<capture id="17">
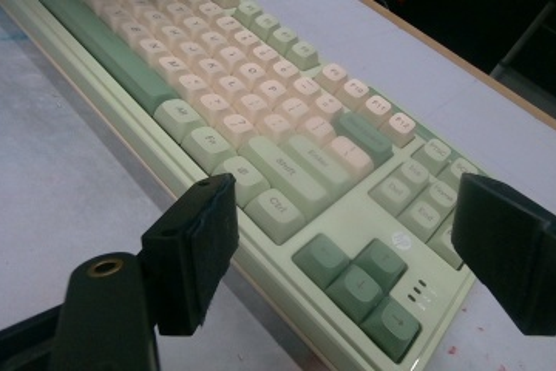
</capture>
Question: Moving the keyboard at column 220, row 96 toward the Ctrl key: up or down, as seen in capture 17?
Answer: down

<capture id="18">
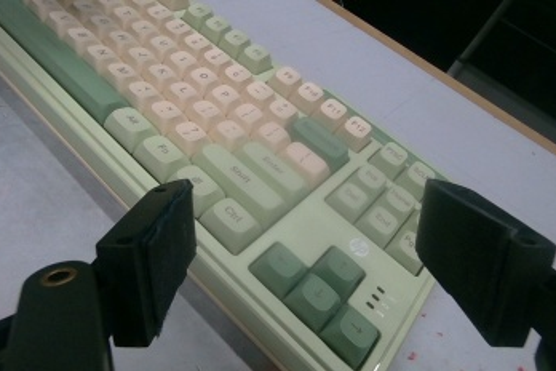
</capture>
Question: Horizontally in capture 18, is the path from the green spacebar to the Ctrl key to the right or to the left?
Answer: right

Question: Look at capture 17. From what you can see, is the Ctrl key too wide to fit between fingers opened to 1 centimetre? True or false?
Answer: true

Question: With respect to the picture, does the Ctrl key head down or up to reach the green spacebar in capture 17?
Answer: up

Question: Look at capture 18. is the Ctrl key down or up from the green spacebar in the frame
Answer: down

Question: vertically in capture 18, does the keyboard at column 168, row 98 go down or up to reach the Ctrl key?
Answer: down

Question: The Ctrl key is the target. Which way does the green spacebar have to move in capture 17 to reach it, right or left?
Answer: right

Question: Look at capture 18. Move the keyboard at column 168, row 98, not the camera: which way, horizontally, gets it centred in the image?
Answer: right

